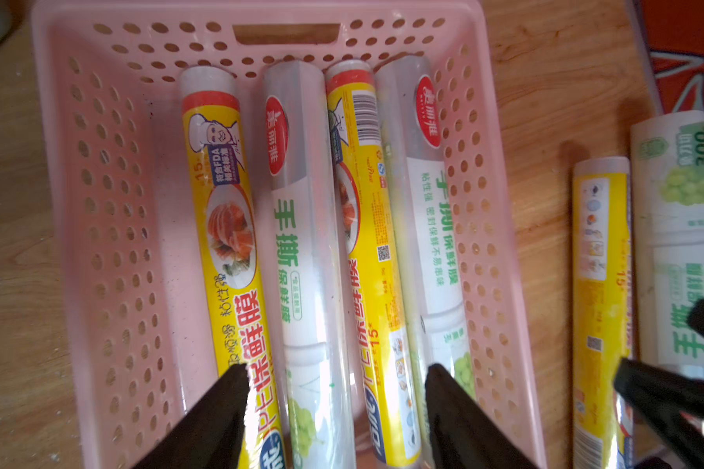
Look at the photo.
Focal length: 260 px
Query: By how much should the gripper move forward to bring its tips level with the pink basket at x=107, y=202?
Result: 0.083 metres
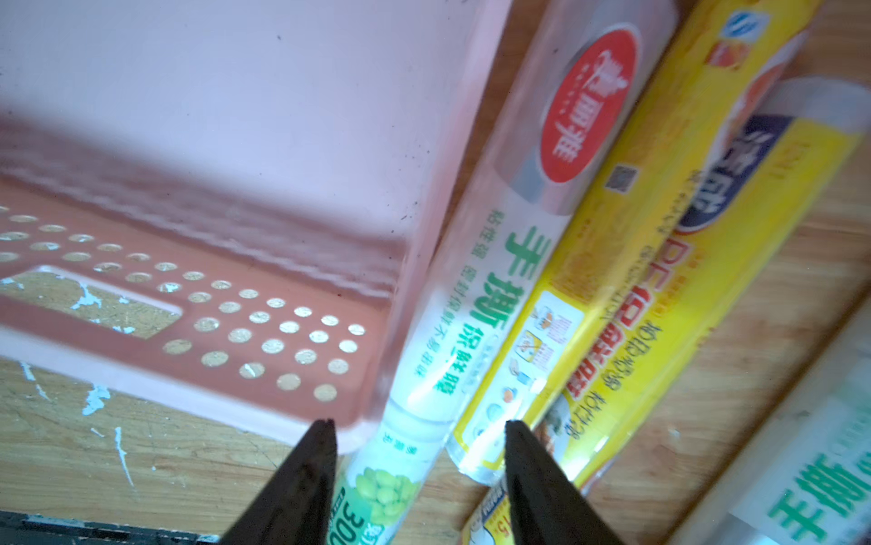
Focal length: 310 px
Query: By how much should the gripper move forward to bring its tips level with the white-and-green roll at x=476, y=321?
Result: 0.046 metres
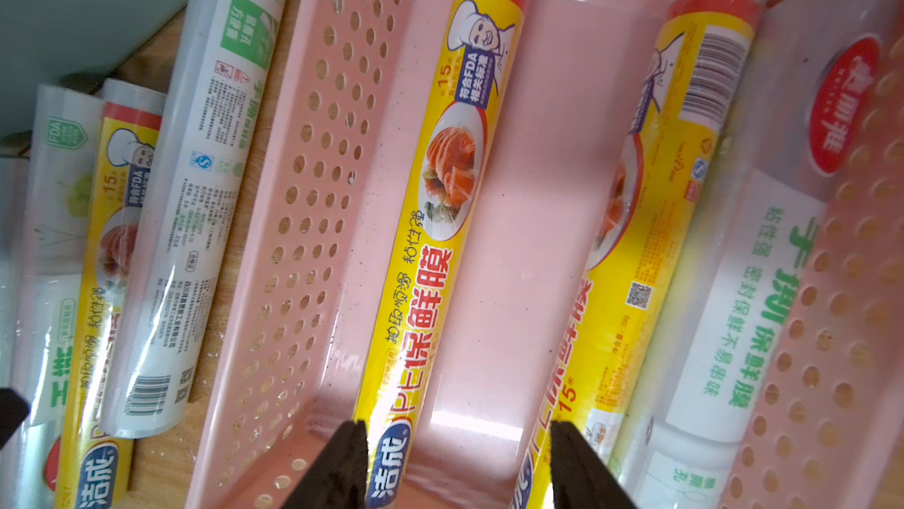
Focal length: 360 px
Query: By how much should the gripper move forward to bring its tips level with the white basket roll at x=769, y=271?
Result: 0.070 metres
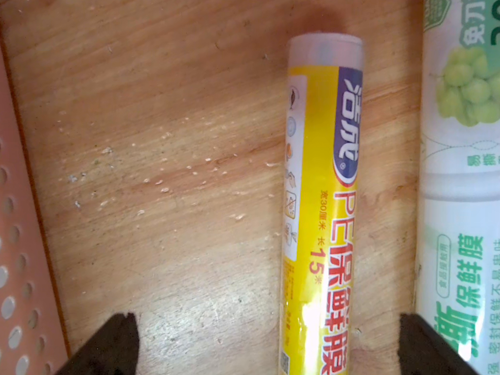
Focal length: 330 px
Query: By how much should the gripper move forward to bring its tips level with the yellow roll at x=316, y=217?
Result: 0.069 metres
